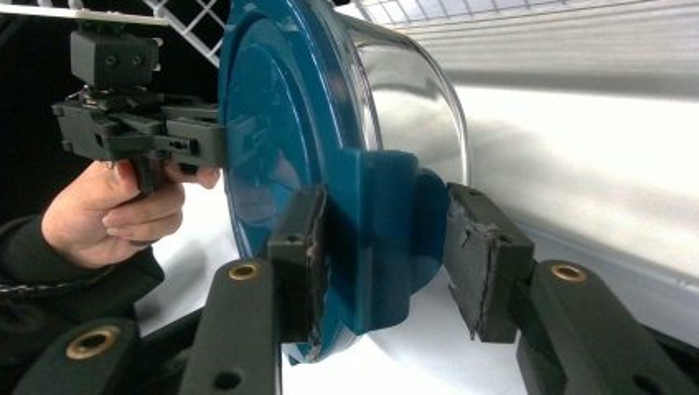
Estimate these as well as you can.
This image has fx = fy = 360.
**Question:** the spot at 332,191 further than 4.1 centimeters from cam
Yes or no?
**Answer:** yes

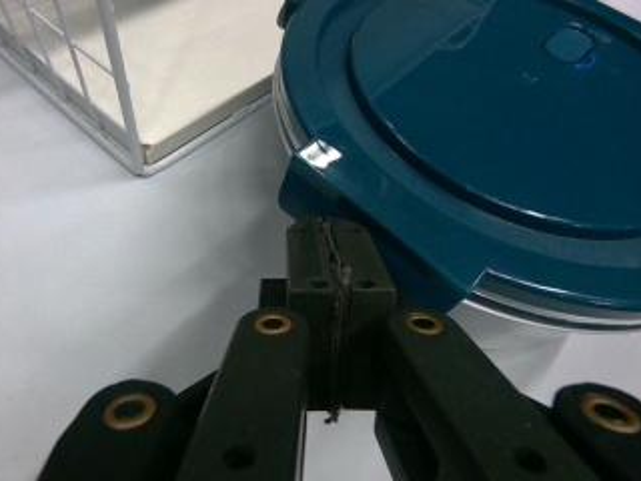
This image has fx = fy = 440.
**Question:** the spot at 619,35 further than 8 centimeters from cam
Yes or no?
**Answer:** yes

